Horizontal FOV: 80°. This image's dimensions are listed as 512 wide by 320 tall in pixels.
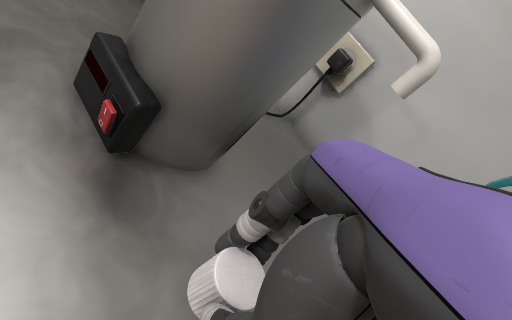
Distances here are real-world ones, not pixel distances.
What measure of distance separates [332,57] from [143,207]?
43.0 centimetres

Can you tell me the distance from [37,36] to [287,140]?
0.412 m

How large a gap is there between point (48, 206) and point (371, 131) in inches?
20.00

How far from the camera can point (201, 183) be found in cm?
36.9

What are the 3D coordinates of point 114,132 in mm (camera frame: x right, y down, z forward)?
(-136, -26, 292)

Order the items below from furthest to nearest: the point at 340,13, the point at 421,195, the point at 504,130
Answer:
the point at 504,130 → the point at 340,13 → the point at 421,195

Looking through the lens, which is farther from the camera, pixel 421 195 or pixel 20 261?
pixel 20 261

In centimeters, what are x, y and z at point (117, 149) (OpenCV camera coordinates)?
(-13.8, -1.0, 30.4)

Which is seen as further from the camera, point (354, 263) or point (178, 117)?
point (178, 117)

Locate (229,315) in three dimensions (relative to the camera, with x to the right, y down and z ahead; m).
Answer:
(-0.011, 0.063, 0.124)

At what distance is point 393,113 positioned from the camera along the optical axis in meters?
0.542

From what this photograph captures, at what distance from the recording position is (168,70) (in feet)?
0.908

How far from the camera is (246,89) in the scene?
28.5 centimetres

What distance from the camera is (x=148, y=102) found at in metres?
0.278

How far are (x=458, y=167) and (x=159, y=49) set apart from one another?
48.5 cm

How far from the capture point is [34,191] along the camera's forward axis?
24.2 cm

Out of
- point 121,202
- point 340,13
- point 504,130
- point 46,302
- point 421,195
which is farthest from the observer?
point 504,130

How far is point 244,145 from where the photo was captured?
0.484 meters

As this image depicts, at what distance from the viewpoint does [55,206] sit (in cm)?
24.5

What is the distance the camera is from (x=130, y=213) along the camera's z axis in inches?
11.18

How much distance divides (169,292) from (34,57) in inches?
11.02

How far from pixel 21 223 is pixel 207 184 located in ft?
0.622

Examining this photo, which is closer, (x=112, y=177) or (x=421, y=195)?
(x=421, y=195)
